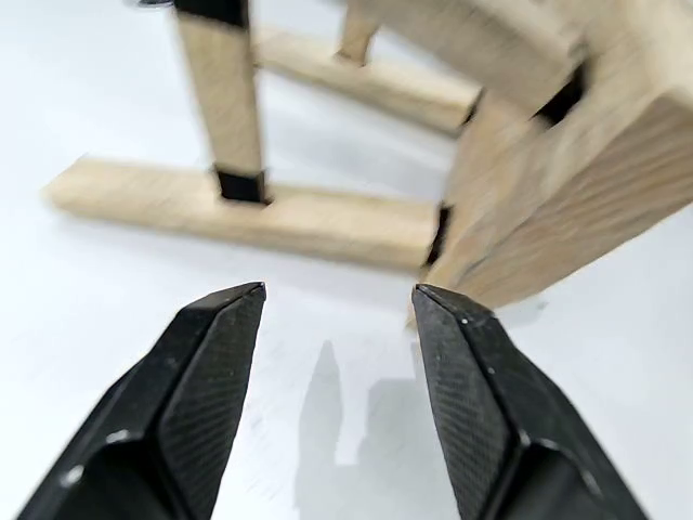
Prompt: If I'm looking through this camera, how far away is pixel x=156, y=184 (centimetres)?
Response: 19 centimetres or so.

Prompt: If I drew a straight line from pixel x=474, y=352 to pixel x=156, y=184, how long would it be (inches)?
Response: Around 8 inches.

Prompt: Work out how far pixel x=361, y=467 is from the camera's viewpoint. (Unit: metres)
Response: Pixel x=361, y=467 sits about 0.14 metres away.

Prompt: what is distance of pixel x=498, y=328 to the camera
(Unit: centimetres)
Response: Maybe 7 centimetres.

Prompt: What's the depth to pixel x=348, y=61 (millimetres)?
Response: Around 279 millimetres.

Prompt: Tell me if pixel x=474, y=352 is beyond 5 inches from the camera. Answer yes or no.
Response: no

